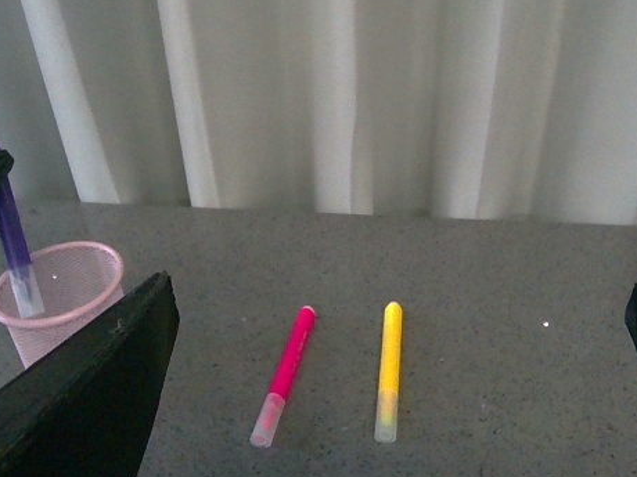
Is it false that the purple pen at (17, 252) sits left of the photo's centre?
no
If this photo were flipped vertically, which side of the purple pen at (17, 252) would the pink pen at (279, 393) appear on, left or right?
right
